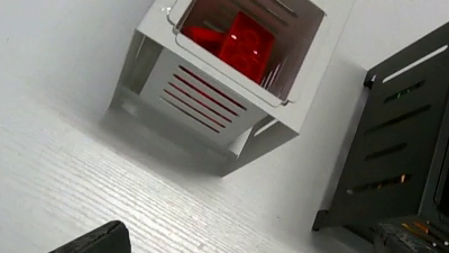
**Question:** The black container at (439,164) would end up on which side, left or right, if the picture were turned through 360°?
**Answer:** right

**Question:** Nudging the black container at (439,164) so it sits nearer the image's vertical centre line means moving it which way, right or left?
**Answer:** left

